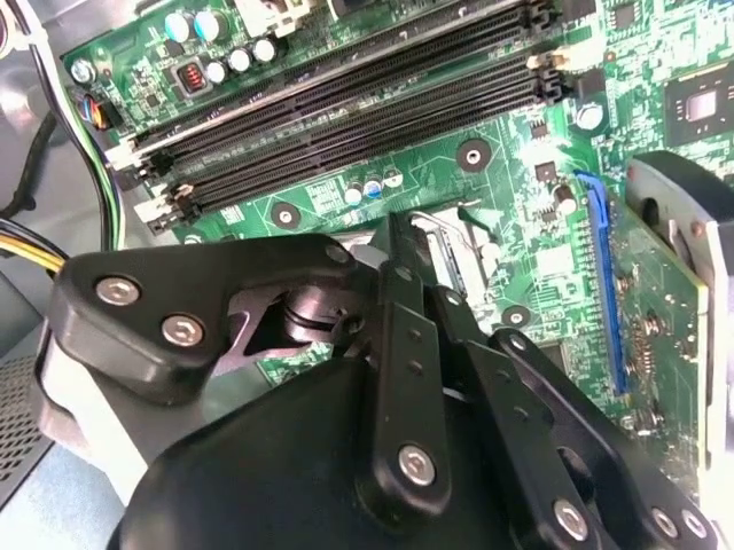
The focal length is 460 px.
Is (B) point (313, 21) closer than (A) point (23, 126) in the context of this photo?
Yes

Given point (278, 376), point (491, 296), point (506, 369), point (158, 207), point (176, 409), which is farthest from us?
point (278, 376)

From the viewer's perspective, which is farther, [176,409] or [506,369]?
[506,369]

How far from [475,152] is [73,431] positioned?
14.0cm

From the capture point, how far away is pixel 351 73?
143 millimetres

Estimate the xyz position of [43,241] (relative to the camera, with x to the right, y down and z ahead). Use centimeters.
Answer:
(-11.9, -1.2, 16.5)

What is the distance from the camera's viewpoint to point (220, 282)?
90mm

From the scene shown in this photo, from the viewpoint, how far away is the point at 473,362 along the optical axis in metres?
0.096

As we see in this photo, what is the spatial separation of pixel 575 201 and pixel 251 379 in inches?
6.79

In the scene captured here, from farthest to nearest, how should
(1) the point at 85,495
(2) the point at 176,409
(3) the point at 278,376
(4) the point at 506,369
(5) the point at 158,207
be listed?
(3) the point at 278,376 > (5) the point at 158,207 > (1) the point at 85,495 > (4) the point at 506,369 > (2) the point at 176,409

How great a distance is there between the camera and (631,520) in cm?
7.9

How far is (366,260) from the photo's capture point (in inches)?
5.24

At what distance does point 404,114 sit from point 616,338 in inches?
4.88

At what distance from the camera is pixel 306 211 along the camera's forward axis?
18.0 centimetres

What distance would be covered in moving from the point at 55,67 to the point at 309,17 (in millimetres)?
87

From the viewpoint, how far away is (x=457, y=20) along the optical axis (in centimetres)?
11.1

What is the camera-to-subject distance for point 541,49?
0.138 metres

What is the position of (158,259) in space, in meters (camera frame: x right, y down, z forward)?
(-0.040, -0.003, 0.087)

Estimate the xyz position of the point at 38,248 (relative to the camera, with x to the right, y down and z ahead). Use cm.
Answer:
(-11.7, -0.9, 16.1)

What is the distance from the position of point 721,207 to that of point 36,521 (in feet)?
0.614

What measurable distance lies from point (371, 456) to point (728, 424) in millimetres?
113

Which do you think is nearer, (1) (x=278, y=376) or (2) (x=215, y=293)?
(2) (x=215, y=293)

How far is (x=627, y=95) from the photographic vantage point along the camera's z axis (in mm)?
144
